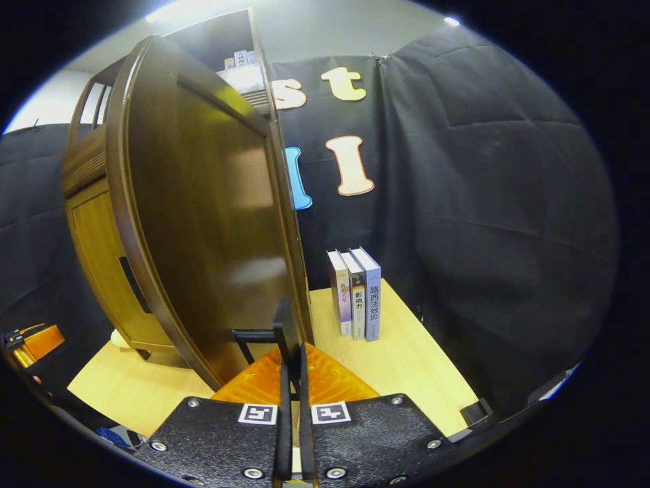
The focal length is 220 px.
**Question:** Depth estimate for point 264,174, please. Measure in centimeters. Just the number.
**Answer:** 25.1

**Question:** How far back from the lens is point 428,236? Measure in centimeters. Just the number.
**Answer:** 78.5

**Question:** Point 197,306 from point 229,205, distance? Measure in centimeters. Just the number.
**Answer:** 9.4

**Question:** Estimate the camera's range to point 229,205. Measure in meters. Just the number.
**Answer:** 0.161

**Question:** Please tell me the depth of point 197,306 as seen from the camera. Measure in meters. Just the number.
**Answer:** 0.108

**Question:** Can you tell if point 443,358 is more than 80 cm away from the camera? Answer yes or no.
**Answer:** No.

